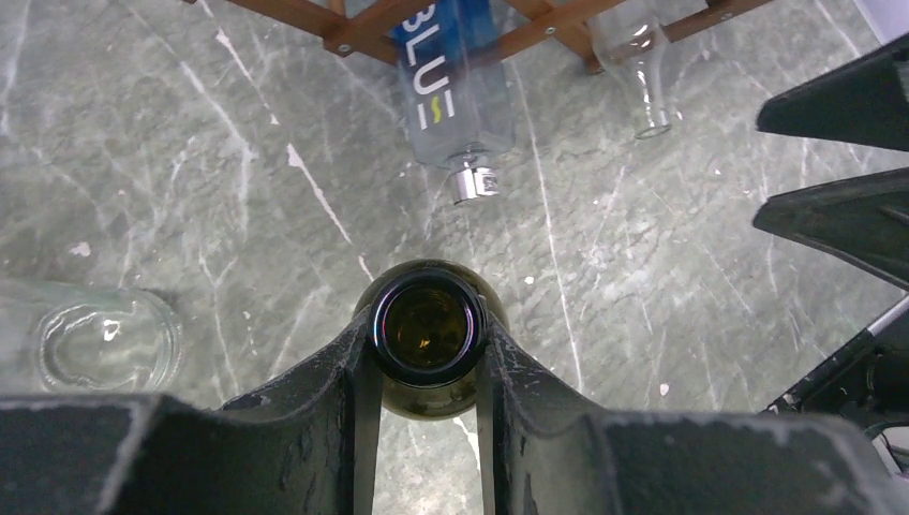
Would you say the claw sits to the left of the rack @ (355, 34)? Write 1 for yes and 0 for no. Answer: 0
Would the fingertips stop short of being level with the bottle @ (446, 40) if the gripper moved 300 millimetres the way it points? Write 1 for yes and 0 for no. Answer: 0
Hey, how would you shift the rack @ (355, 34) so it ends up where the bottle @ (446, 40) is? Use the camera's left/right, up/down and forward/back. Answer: 62 millimetres right, 3 millimetres down, 2 millimetres forward
